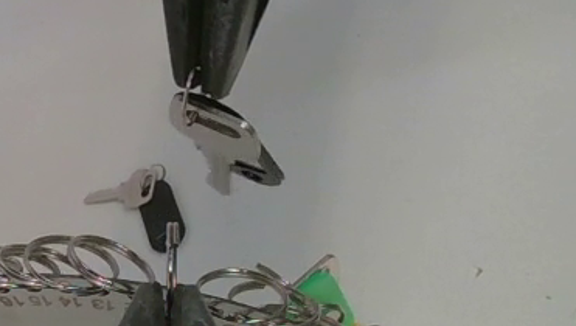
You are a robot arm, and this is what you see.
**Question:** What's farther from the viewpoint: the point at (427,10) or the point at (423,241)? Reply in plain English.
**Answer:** Of the point at (427,10) and the point at (423,241), the camera is farther from the point at (427,10).

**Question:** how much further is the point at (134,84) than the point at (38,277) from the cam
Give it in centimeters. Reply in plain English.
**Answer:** The range offset of the point at (134,84) beyond the point at (38,277) is 28.1 cm.

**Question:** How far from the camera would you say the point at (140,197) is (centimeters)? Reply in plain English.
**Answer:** Seen from the camera, the point at (140,197) lies at a depth of 37.3 cm.

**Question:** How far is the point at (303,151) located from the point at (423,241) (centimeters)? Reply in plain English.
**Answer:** The direct distance between the point at (303,151) and the point at (423,241) works out to 8.2 cm.

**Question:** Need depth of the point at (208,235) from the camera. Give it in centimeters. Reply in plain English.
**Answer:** Along the camera's viewing axis, the point at (208,235) is 34.3 cm out.

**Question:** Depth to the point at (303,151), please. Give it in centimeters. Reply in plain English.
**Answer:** The point at (303,151) sits 35.0 cm from the camera.

